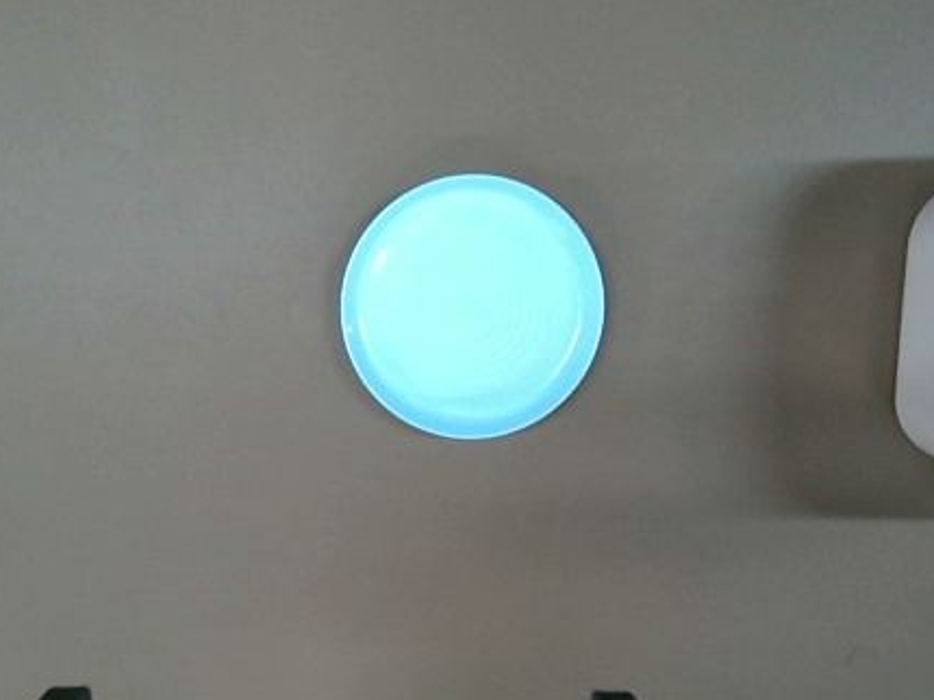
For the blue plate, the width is 18.7 centimetres.
